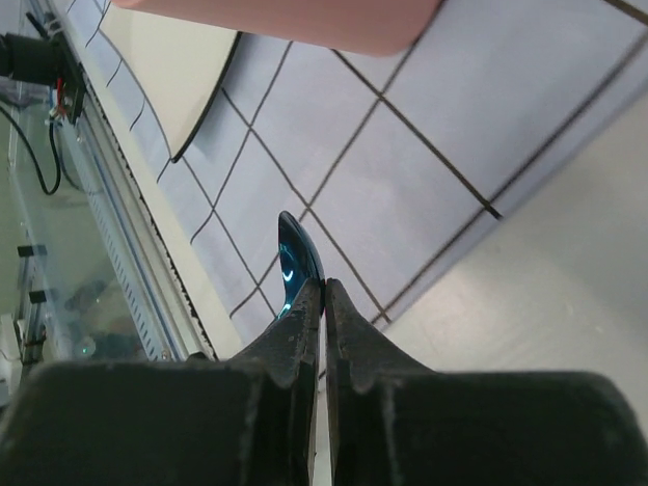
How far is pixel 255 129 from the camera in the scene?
0.958 feet

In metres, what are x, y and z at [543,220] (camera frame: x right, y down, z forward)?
(0.090, -0.009, 0.164)

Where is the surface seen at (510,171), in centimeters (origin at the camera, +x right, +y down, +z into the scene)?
(8.0, -3.0, 17.1)

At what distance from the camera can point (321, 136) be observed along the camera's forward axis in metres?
0.247

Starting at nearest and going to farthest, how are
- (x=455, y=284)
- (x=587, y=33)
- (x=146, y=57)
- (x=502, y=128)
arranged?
(x=587, y=33)
(x=502, y=128)
(x=455, y=284)
(x=146, y=57)

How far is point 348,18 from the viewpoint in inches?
6.41

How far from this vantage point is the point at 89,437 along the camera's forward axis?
0.031 m

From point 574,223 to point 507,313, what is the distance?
0.047m

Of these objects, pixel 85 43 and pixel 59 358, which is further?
pixel 59 358

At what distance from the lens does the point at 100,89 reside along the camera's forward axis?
507mm

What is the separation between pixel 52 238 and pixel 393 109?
0.771 metres

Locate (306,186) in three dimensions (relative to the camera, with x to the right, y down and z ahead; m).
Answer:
(-0.011, -0.036, 0.260)

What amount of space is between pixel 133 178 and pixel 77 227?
243mm

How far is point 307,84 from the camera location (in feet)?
0.826

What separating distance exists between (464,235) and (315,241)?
10.0 centimetres

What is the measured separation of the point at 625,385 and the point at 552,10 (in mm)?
146

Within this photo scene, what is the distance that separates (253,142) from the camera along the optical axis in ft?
0.966

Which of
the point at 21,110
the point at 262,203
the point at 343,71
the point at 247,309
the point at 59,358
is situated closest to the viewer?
the point at 343,71

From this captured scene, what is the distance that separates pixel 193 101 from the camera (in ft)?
1.054

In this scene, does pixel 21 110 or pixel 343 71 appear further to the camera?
pixel 21 110

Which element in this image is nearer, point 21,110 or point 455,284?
point 455,284

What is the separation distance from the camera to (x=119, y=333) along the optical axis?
532 millimetres

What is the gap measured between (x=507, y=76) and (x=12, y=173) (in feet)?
3.810
